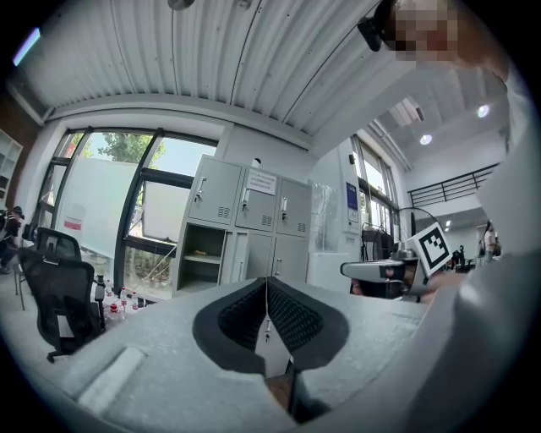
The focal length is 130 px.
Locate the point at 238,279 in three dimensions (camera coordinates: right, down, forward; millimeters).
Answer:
(-144, 311, 566)

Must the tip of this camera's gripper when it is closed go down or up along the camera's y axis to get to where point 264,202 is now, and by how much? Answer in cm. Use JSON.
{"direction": "up", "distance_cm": 14.0}

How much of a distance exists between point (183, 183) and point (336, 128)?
196.4cm

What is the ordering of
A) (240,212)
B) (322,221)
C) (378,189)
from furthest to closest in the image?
(378,189)
(322,221)
(240,212)

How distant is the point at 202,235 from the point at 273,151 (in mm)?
1309

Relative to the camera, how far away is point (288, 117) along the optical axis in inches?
58.16

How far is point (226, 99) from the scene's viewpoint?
1250 mm

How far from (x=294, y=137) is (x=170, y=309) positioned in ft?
6.410

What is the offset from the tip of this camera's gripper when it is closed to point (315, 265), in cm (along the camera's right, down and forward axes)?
(35.4, 34.3, 80.6)

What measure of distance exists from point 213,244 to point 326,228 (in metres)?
1.062

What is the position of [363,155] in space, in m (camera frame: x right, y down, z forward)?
(2.880, -1.829, 3.177)

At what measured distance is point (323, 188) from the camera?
4.060 ft

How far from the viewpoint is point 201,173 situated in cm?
76.9

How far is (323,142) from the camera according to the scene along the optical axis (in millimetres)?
1528

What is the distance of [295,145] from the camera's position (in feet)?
5.716

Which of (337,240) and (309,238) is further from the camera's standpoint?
(337,240)

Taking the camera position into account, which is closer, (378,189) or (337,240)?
(337,240)

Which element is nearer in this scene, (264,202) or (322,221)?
(264,202)

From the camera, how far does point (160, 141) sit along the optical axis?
1.338m

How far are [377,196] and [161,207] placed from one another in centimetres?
486.4

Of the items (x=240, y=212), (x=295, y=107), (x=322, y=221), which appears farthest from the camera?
(x=295, y=107)

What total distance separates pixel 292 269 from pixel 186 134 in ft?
6.994

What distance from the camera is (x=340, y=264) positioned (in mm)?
1004

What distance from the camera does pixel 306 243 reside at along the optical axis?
96.6cm

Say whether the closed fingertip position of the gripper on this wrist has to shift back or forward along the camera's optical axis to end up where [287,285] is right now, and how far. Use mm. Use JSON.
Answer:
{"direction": "back", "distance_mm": 19}

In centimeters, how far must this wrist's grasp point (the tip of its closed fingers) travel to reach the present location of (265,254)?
75.6

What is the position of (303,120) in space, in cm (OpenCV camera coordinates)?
(48.3, -130.5, 149.6)
